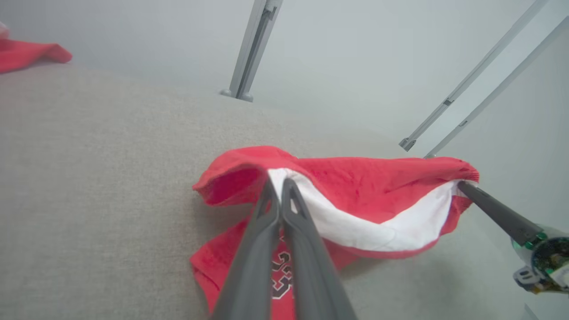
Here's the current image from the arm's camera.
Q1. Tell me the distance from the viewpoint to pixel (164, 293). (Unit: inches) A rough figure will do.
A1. 6

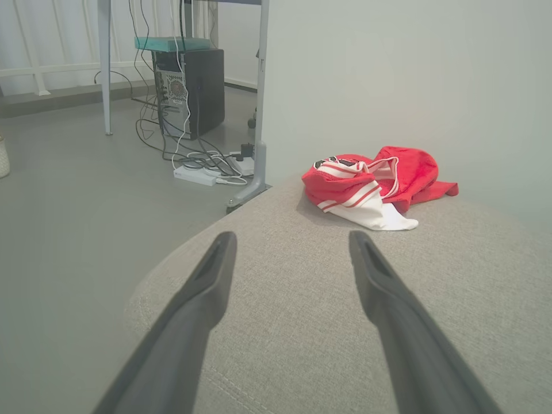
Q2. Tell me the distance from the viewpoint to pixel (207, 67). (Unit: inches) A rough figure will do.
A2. 55

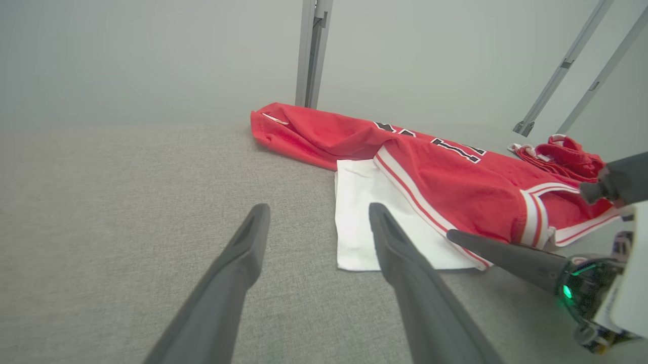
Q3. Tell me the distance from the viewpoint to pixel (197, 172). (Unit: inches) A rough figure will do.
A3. 10

